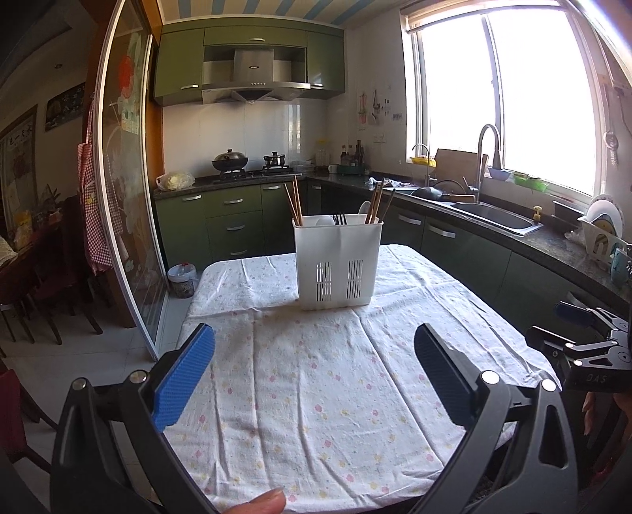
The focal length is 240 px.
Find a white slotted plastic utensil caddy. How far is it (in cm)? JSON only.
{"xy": [338, 263], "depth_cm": 39.4}
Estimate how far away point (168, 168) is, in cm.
191.7
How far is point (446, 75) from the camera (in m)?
1.14
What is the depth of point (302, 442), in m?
0.21
